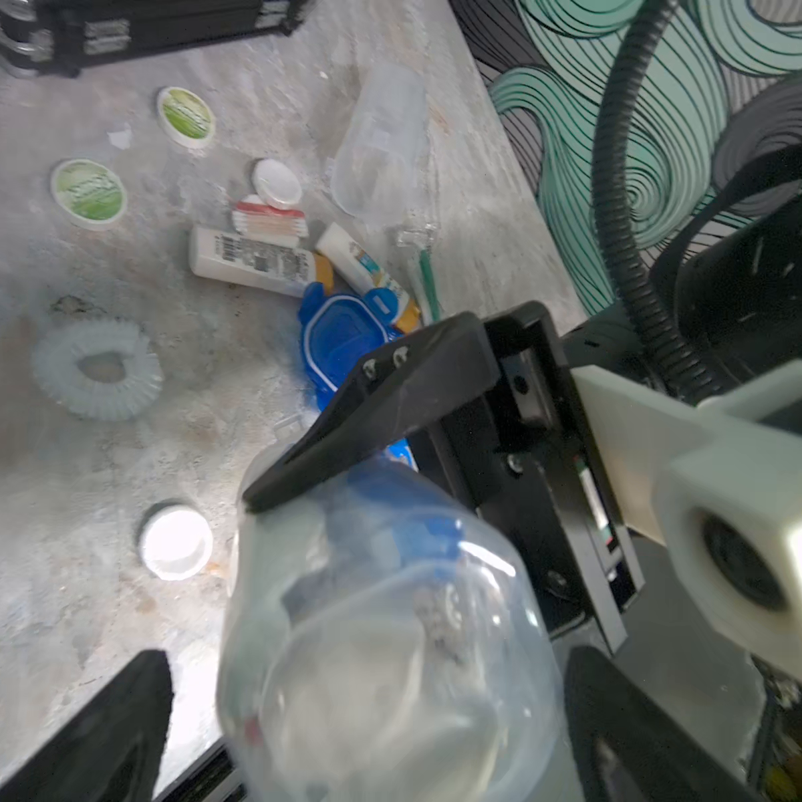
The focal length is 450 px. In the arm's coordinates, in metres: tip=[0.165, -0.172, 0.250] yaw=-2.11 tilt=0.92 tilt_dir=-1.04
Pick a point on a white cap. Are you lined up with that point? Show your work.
White cap: at (279, 188)
Going straight down, the gripper lands at: (162, 593)
Gap right in the picture ≈ 0.058 m
Gap up in the picture ≈ 0.319 m
Picture right, in the arm's axes = (cos(yaw), sin(yaw)) = (cos(-2.11), sin(-2.11)) = (-0.513, -0.858)
Picture up, in the arm's axes = (-sin(yaw), cos(yaw)) = (0.858, -0.513)
Move = gap right × picture right + gap up × picture up = 0.058 × (-0.513, -0.858) + 0.319 × (0.858, -0.513) = (0.244, -0.213) m
Goal = tip + move = (0.165, -0.172) + (0.244, -0.213) = (0.409, -0.385) m
Length of the move = √(0.244² + (-0.213)²) = 0.324 m
Lined up (within 0.02 m)? 0.324 ≥ 0.02, so no
